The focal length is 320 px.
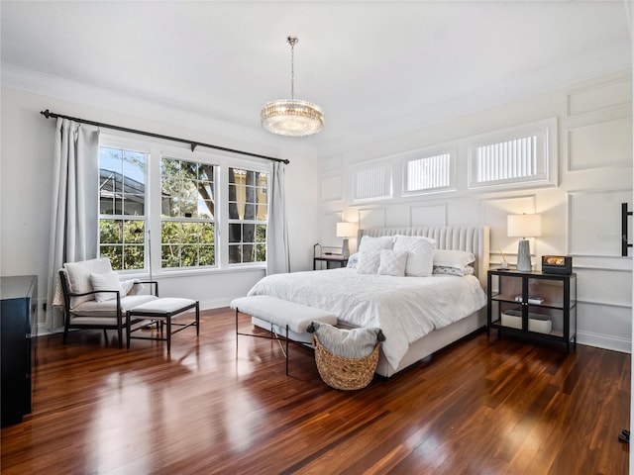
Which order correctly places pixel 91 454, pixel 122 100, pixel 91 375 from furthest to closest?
pixel 122 100 > pixel 91 375 > pixel 91 454

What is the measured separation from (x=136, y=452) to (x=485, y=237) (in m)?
3.97

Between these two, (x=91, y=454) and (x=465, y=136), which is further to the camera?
(x=465, y=136)

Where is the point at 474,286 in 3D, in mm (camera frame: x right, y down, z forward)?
(1820, 569, 3688)

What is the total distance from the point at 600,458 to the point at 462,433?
65 centimetres

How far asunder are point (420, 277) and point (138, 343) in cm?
320

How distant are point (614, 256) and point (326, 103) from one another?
367 cm

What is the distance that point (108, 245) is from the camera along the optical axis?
4234mm

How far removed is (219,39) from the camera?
2908 mm

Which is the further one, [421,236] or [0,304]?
[421,236]

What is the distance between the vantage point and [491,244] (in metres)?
4.02

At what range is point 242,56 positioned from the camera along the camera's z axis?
10.5 feet

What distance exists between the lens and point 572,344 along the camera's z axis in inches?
130

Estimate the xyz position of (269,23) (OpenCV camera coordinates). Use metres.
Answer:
(-0.40, -1.82, 2.69)

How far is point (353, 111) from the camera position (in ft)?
15.2

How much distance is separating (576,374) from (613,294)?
112 centimetres

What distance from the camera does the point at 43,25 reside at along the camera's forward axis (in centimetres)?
276

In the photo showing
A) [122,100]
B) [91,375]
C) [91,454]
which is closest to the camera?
[91,454]

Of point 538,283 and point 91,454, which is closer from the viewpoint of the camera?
point 91,454

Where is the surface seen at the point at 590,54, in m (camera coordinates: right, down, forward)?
(2.73, -1.82, 3.17)

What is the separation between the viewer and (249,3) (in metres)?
2.47

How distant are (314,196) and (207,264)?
2.48m

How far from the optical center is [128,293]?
12.5 feet
